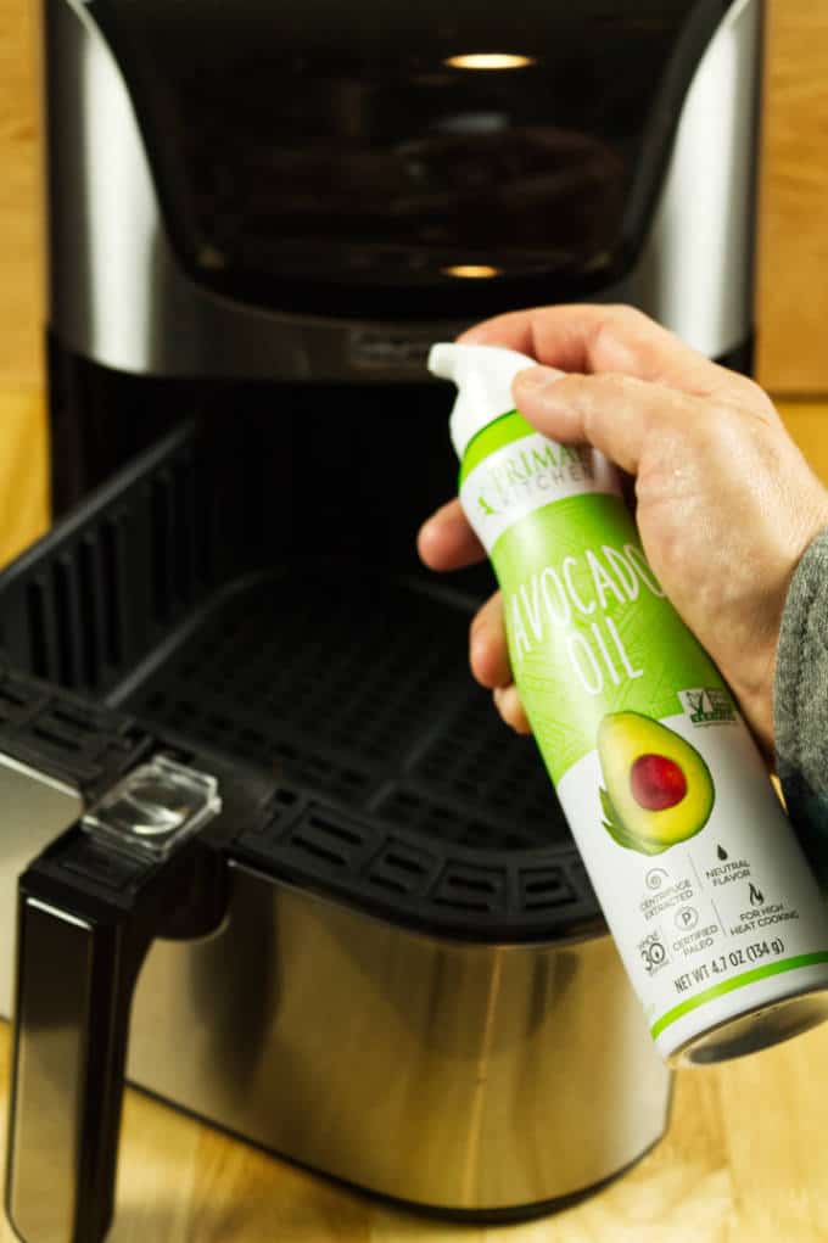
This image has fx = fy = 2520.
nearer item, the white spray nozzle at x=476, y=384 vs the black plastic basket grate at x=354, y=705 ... The white spray nozzle.
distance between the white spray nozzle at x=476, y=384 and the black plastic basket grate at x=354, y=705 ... 9.3 inches.
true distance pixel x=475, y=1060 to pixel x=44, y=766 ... 5.7 inches.
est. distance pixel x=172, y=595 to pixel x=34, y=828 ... 8.5 inches.
